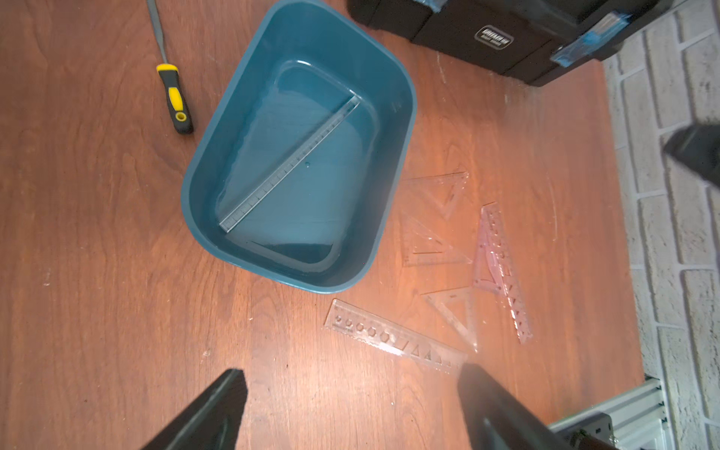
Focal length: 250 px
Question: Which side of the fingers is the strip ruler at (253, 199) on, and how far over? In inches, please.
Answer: About 4.1 inches to the left.

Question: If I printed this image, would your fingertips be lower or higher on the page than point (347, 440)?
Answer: In the image, the fingertips appear higher than point (347, 440).

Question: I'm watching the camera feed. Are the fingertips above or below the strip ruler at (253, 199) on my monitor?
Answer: In the image, the fingertips are below the strip ruler at (253, 199).

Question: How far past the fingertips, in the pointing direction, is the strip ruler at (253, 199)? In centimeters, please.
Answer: Estimated 18.2 centimeters.

